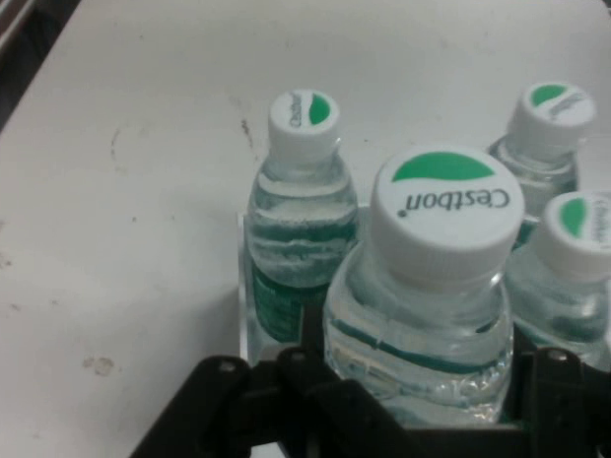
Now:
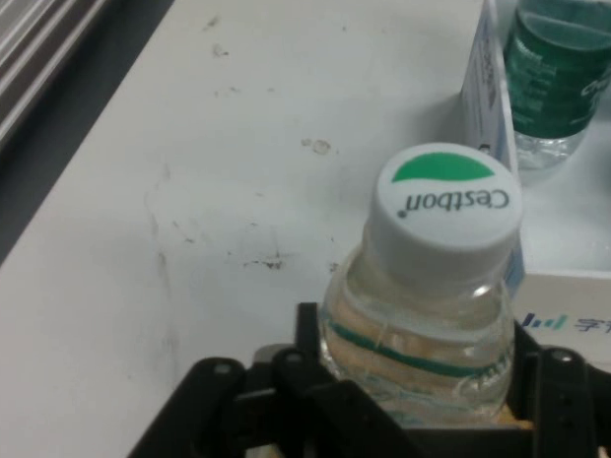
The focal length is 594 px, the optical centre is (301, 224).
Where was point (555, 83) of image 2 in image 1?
[294, 310]
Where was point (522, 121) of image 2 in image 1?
[281, 336]
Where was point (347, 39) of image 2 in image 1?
[137, 232]
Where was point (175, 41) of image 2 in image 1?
out of view
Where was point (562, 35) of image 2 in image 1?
[286, 276]
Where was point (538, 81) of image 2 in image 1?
[280, 308]
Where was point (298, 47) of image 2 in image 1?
[85, 247]
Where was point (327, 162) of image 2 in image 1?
[108, 384]
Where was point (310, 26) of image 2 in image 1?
[100, 220]
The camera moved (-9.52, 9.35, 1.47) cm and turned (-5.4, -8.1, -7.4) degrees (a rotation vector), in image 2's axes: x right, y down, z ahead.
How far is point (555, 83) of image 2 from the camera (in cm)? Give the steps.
Same point in image 1: (294, 310)
Lens distortion: small
With the camera's turn undone = (294, 310) rotated by (5.4, 8.1, 7.4) degrees = (370, 258)
Parallax in x = 370 - 555 = -185 px
Pixels from centre = 370 - 301 = 69 px
Depth = (focal length * move right - pixels from centre * move ahead) / parallax = (594 * (-9.52) - 69 * 1.47) / (-185) = (-5654.88 - 101.43) / (-185) = -5756.31 / (-185) = 31.1 cm
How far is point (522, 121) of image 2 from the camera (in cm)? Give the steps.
Same point in image 1: (281, 336)
Lens distortion: small
With the camera's turn undone = (281, 336) rotated by (5.4, 8.1, 7.4) degrees = (354, 281)
Parallax in x = 354 - 522 = -168 px
Pixels from centre = 354 - 301 = 53 px
Depth = (focal length * move right - pixels from centre * move ahead) / parallax = (594 * (-9.52) - 53 * 1.47) / (-168) = (-5654.88 - 77.91) / (-168) = -5732.79 / (-168) = 34.1 cm
